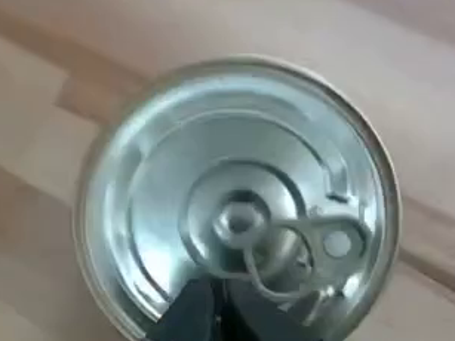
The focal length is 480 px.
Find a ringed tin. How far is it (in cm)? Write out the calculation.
Location: (237, 187)
Endpoints: (79, 200), (399, 200)
Apparent span = 399 - 79 = 320 px
Actual span ≈ 9.0 cm
Distance from the camera = focal length · actual span / apparent span = 480 · 9.0 / 320 = 13.5 cm
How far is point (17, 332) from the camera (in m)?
0.177
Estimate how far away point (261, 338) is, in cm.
7.6
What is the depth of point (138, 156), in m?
0.138
